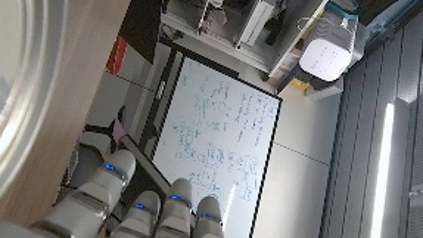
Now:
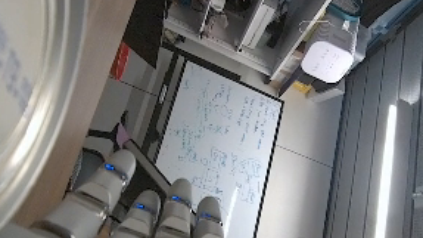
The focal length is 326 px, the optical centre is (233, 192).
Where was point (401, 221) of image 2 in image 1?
[397, 219]
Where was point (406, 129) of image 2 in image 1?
[403, 128]
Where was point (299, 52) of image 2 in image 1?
[298, 49]
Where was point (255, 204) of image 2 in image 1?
[252, 201]
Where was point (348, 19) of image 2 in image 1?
[347, 18]
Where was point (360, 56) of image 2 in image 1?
[358, 55]
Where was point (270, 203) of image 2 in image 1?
[267, 200]
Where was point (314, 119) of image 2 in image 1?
[312, 116]
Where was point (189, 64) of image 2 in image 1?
[187, 60]
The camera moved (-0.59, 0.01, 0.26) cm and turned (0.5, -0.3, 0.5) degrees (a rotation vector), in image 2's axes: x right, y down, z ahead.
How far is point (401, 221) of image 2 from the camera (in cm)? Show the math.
Match in image 1: (397, 219)
Lens distortion: small
Without the rotation = (397, 219) rotated by (-0.5, 0.3, -0.5) degrees = (400, 220)
Shift in x = 400 − 401 = -1 px, too small to triangulate
Depth ≈ 192.6 cm
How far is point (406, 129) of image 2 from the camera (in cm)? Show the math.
Match in image 1: (403, 128)
Lens distortion: small, but non-square pixels can throw off triangulation
Depth ≈ 207.9 cm
